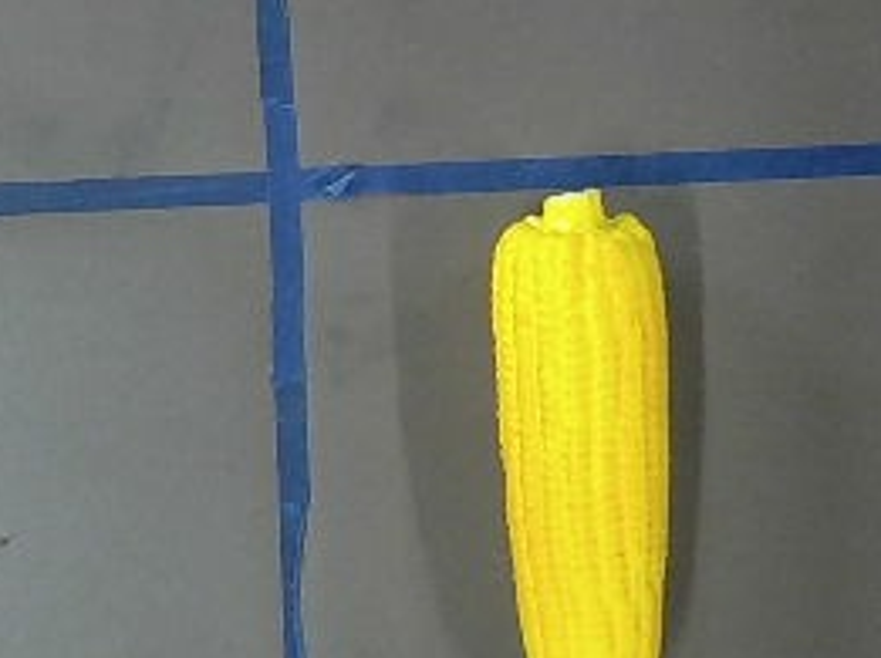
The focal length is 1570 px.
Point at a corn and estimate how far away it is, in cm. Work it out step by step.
Location: (582, 474)
Endpoints: (504, 498), (673, 490)
Size in pixels = √((673 - 504)² + (498 - 490)²) = 169 px
Actual size ≈ 5.0 cm
Depth = focal length × actual size / size in pixels = 1570 × 5.0 / 169 = 46.4 cm
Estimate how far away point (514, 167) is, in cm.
48.5
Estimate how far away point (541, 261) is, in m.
0.450
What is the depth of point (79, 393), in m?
0.490
